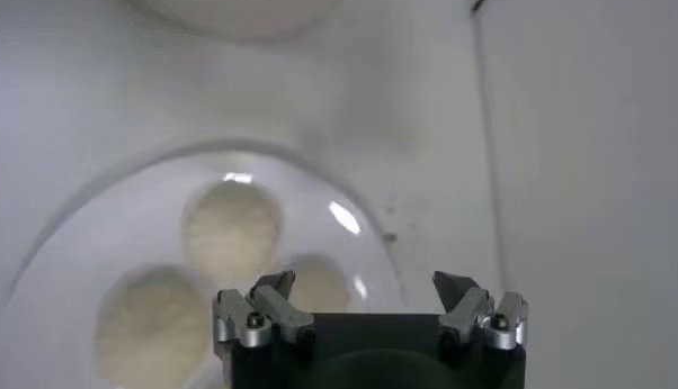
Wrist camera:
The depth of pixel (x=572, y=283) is 15.7 in.
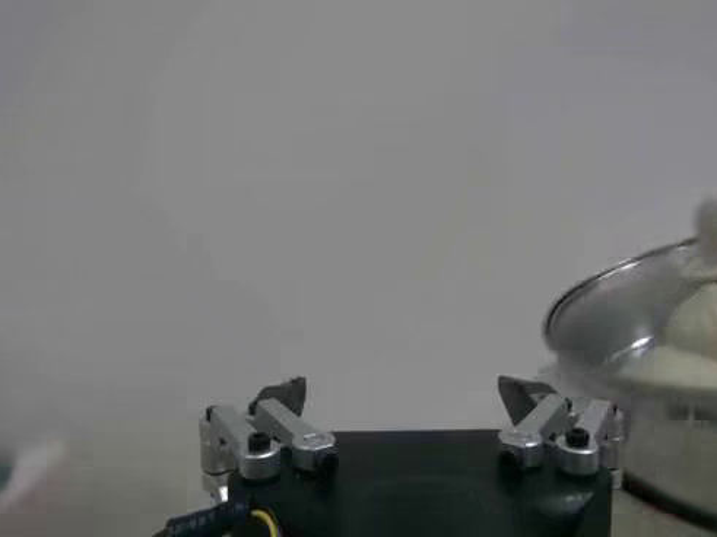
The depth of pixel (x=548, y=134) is 23.7 in.
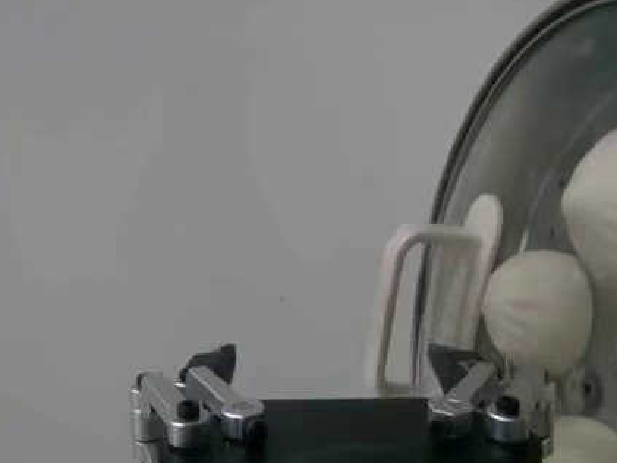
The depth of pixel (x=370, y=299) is 22.7 in.
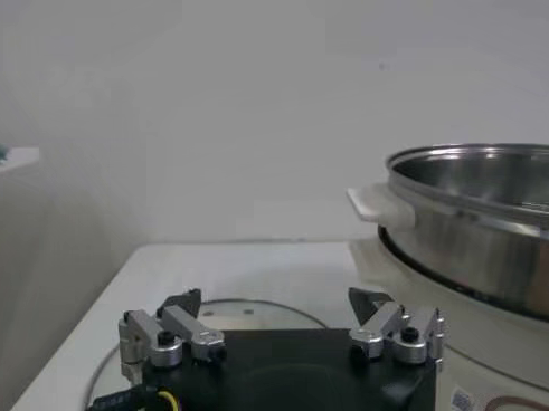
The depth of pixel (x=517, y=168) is 18.0 in.
